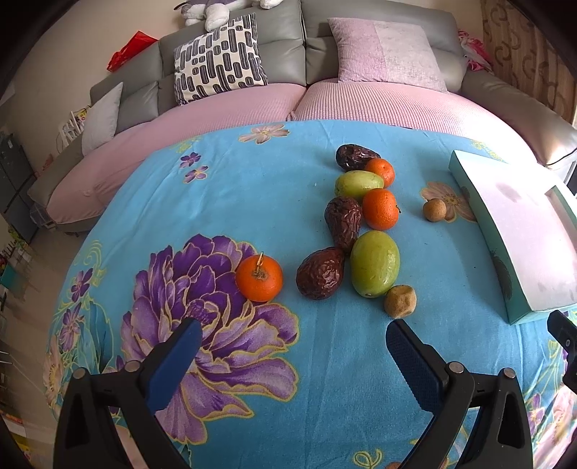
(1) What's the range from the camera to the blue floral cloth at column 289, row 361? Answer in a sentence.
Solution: Along the camera's viewing axis, the blue floral cloth at column 289, row 361 is 142 millimetres out.
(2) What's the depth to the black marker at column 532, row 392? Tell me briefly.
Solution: No black marker in view, so I can't say.
